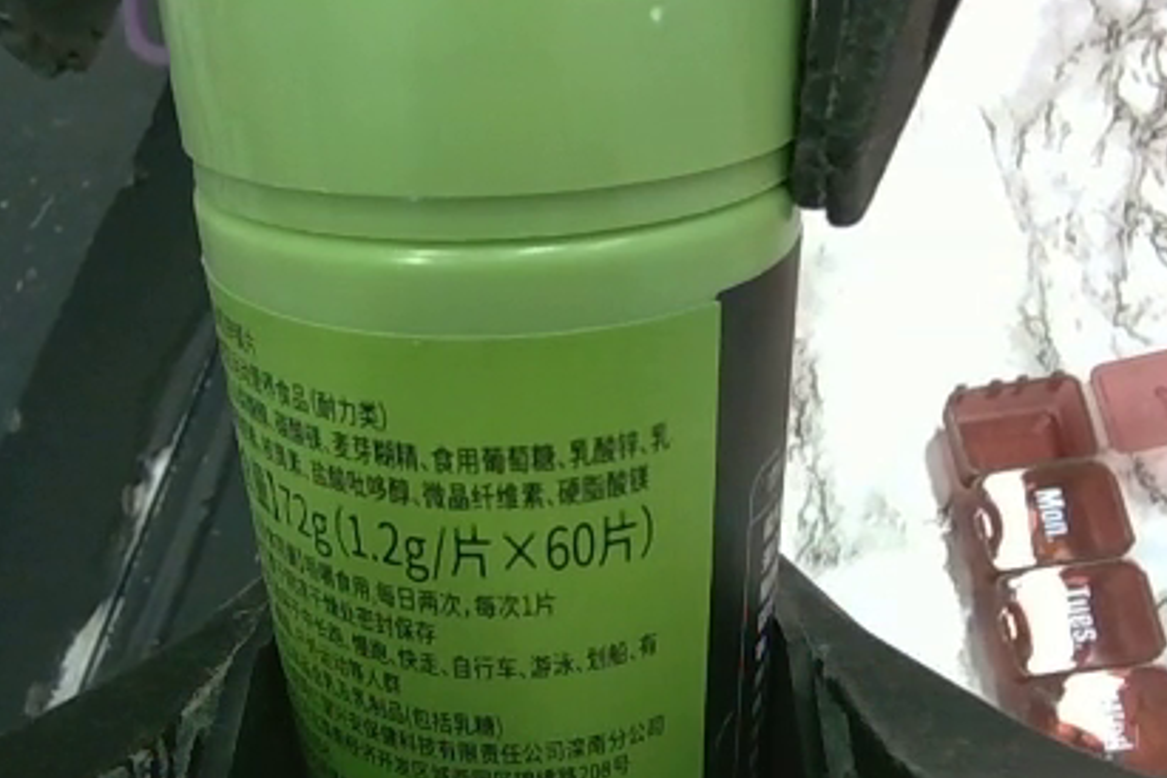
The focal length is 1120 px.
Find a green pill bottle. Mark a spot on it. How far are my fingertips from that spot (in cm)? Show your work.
Where the fingertips would meet: at (541, 571), depth ~ 14.9 cm
Green pill bottle: at (486, 132), depth ~ 6.6 cm
Forward = object depth - fingertip depth = 6.6 - 14.9 = -8.3 cm
Right of the fingertips ~ 0.0 cm
Down from the fingertips ~ -3.7 cm
Straight-line distance = sqrt(forward**2 + right**2 + down**2) = sqrt((-8.3)**2 + 0.0**2 + (-3.7)**2) = 9.1 cm
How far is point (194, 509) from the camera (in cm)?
36.0
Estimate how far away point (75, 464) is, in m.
0.371
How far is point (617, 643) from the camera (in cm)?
8.7
